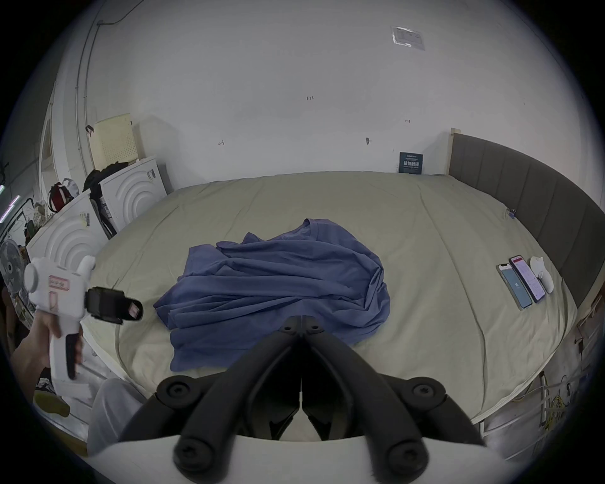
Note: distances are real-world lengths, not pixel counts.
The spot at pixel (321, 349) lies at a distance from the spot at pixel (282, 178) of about 0.949 m.
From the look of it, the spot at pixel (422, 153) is 0.925 m from the camera.
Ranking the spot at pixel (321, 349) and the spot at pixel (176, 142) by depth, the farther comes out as the spot at pixel (176, 142).
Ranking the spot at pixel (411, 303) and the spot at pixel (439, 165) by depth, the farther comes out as the spot at pixel (439, 165).
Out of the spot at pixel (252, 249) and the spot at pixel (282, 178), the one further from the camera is the spot at pixel (282, 178).
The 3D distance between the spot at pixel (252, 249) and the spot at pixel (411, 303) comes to 0.335 m.
